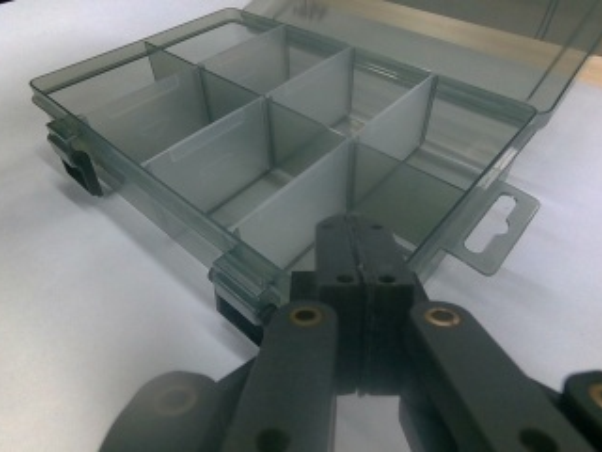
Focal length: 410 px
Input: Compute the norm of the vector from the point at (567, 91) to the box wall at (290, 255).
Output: roughly 21.0 centimeters
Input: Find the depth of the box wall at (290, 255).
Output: roughly 16.0 centimeters
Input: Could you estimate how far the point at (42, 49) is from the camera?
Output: roughly 31.9 centimeters
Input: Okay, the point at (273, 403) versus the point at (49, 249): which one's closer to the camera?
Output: the point at (273, 403)
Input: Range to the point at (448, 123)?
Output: roughly 19.8 centimeters
